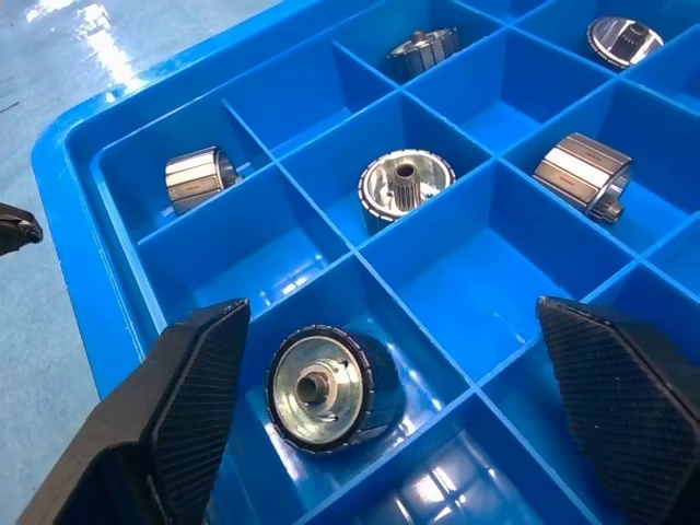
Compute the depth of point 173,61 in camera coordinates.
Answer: around 6.7 inches
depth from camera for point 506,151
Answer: around 5.6 inches
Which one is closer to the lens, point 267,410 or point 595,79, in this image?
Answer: point 267,410
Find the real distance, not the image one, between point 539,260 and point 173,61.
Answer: around 6.3 inches
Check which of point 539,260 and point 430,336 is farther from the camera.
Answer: point 539,260
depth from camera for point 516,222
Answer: around 5.9 inches
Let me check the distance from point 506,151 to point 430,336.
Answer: around 2.9 inches
